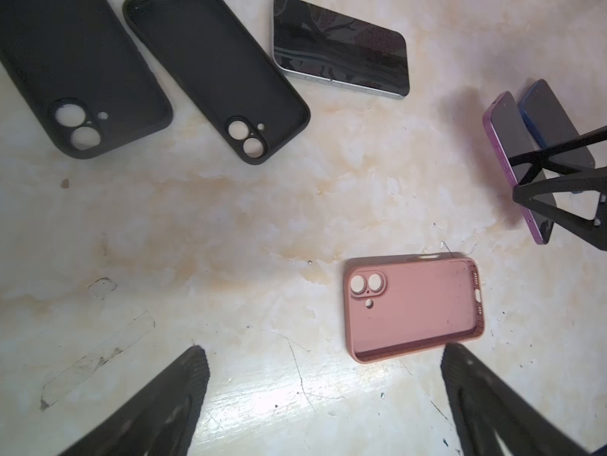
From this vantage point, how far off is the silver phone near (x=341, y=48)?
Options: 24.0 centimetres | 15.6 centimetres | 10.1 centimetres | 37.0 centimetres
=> 24.0 centimetres
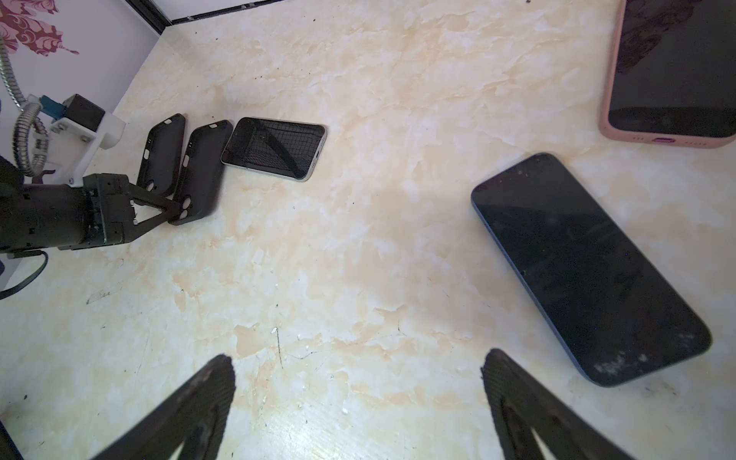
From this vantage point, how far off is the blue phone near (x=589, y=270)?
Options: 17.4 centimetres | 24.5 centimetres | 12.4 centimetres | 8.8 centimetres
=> 17.4 centimetres
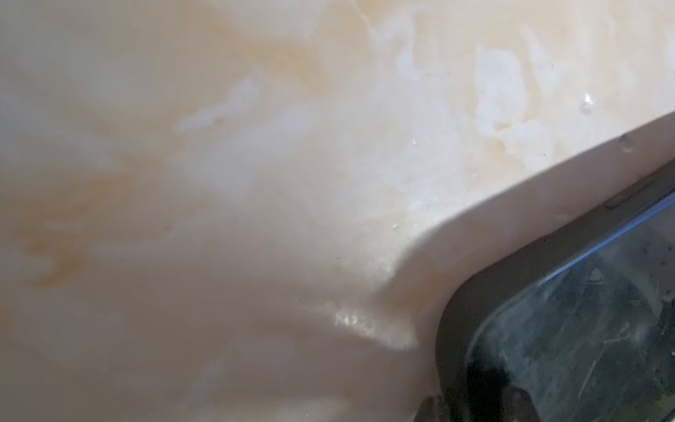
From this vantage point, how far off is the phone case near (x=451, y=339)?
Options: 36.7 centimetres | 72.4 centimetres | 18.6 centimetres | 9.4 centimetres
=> 9.4 centimetres
